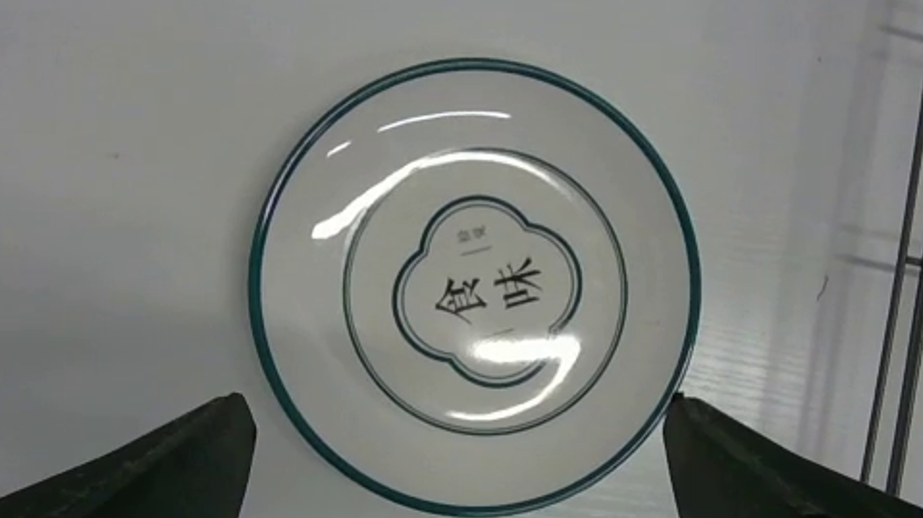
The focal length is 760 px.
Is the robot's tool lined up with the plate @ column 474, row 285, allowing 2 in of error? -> no
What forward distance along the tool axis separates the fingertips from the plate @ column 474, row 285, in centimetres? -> Roughly 12.9 cm.
